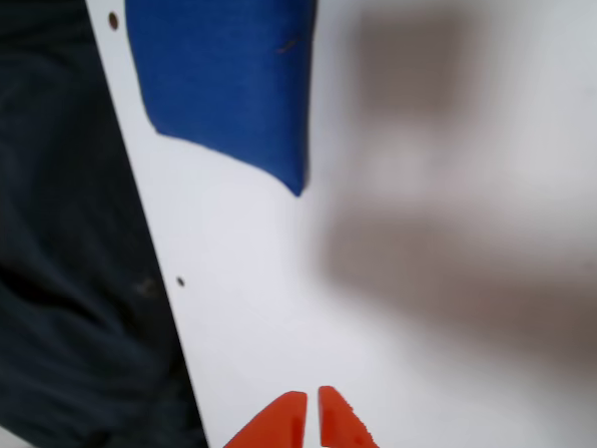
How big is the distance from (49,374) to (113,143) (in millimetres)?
343

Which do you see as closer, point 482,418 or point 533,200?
point 533,200

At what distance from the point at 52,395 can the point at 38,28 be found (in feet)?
1.585

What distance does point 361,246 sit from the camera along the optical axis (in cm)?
17.4

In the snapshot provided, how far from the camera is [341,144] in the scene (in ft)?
0.516

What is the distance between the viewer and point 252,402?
290mm

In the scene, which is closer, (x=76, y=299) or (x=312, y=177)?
(x=312, y=177)

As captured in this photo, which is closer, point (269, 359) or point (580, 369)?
point (580, 369)

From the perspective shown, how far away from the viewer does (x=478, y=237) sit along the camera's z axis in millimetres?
144

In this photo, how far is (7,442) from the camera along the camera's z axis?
817mm

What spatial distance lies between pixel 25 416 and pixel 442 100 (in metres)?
0.733

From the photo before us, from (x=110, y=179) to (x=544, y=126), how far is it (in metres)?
0.345

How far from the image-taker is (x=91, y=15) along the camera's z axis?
19.9cm

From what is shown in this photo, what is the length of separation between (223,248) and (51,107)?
0.206m

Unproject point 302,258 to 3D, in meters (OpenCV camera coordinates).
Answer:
(0.002, 0.019, 0.197)

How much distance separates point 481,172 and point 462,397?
0.394 ft

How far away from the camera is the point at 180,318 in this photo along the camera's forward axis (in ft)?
0.959

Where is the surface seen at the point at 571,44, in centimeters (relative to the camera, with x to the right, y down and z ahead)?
(8.4, -5.5, 10.6)

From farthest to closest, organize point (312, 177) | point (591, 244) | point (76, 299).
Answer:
1. point (76, 299)
2. point (312, 177)
3. point (591, 244)

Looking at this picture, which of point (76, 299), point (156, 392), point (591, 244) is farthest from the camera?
point (156, 392)

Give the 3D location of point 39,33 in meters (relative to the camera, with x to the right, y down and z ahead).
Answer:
(-0.191, -0.141, 0.252)

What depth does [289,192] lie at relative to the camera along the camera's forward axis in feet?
0.598

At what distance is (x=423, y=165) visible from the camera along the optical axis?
0.143 meters
